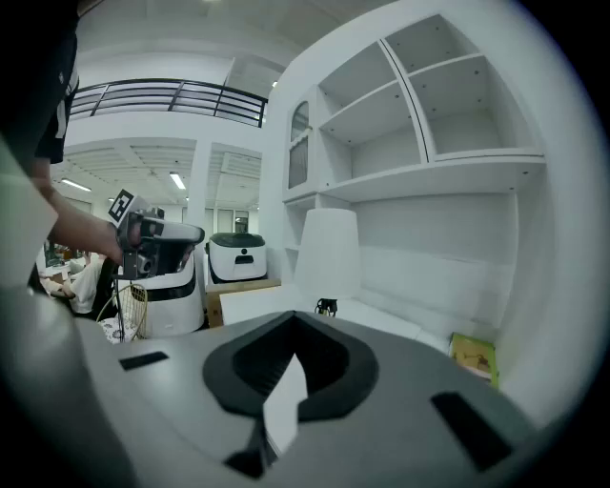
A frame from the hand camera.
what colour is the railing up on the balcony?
black

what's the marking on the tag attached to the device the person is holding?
It's a black and white square marker pattern, like a fiducial tag.

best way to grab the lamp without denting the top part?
grip the base, gently

distance camera the spot at pixel x=234, y=294
~25.6 inches

Please report the distance between the lens and the shade at x=328, y=251.
~10.6 inches

Okay, the spot at pixel x=420, y=276 versus the spot at pixel x=195, y=215: which one's closer to the camera?
the spot at pixel x=420, y=276

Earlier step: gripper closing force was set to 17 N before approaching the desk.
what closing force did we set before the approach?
The gripper closing force was set to 17 N.

